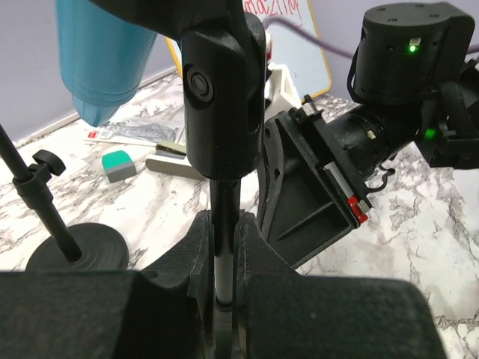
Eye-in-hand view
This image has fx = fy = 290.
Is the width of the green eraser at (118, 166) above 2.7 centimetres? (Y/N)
Y
